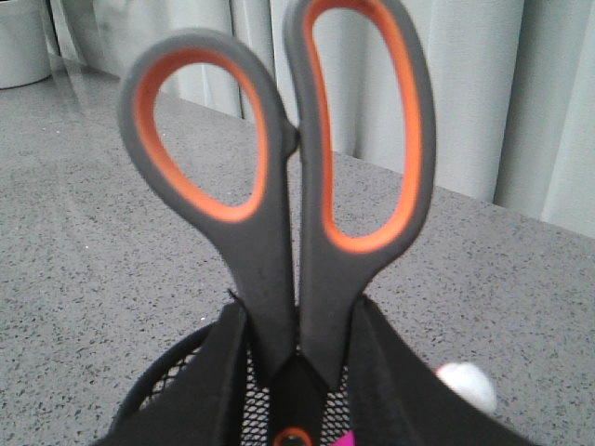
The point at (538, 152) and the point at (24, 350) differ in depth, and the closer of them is the point at (24, 350).
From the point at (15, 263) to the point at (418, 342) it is 289 millimetres.
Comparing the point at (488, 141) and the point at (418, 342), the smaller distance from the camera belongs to the point at (418, 342).
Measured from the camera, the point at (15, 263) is 336 millimetres away.
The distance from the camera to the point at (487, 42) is 357 millimetres.
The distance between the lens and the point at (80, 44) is 867 millimetres.
